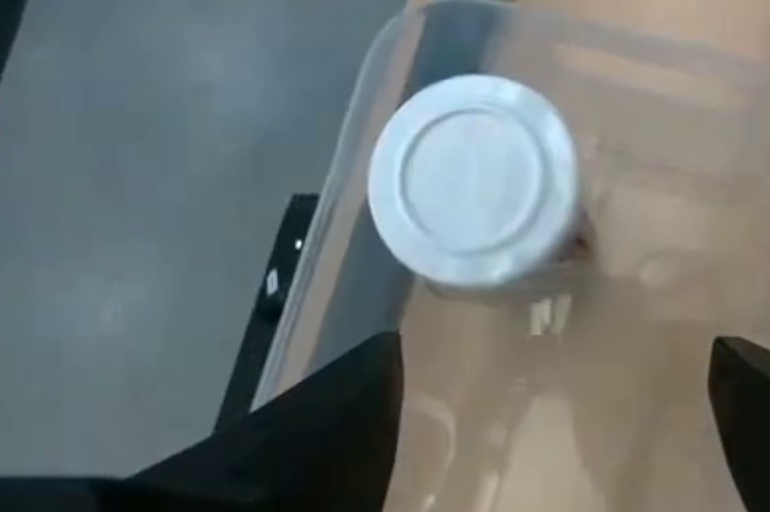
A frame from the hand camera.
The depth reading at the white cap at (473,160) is 128 mm.
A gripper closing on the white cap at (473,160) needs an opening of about 42 mm.
